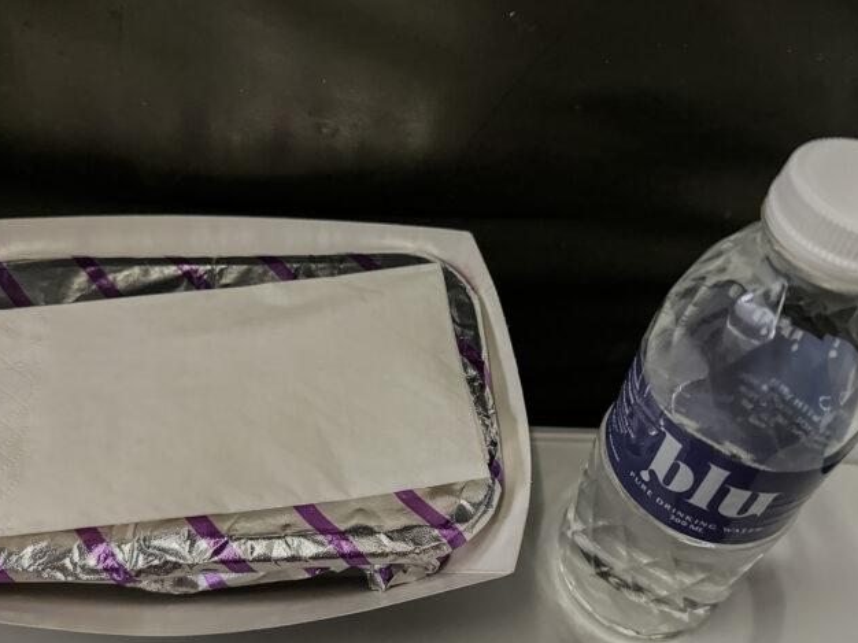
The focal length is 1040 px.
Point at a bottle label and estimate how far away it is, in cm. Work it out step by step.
Location: (696, 475)
Edges: (606, 422), (784, 524)
Size in pixels = sqrt((784 - 606)**2 + (524 - 422)**2) = 205 px
Real size ~ 4.9 cm
Depth = focal length * real size / size in pixels = 1040 * 4.9 / 205 = 24.9 cm
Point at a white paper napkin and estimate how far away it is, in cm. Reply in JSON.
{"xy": [181, 407], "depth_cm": 29.7}
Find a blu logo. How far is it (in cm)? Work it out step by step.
Location: (703, 484)
Edges: (653, 459), (762, 512)
Size in pixels = sqrt((762 - 653)**2 + (512 - 459)**2) = 121 px
Real size ~ 2.9 cm
Depth = focal length * real size / size in pixels = 1040 * 2.9 / 121 = 24.9 cm
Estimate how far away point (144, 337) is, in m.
0.31
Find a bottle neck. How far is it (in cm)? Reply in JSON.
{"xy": [809, 273], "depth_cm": 22.2}
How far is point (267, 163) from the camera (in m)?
0.35
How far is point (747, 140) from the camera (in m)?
0.32
